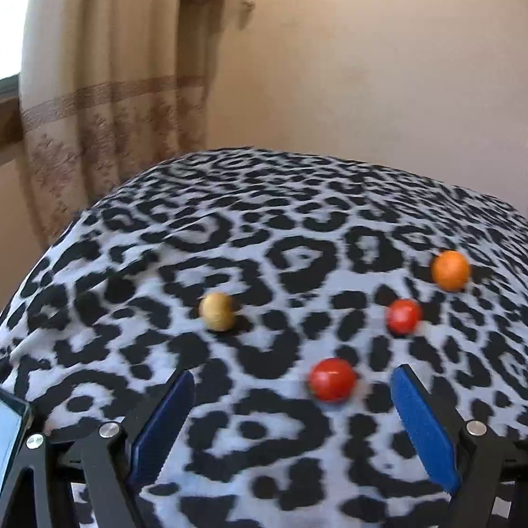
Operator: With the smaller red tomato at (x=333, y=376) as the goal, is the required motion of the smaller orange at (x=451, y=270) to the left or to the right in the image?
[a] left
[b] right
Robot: a
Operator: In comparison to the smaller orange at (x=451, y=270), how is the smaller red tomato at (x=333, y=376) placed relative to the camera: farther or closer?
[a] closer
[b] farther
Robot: a
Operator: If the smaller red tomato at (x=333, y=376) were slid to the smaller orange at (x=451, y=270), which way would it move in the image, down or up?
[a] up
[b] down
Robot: a
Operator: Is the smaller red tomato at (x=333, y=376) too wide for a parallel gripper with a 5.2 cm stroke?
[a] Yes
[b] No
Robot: b
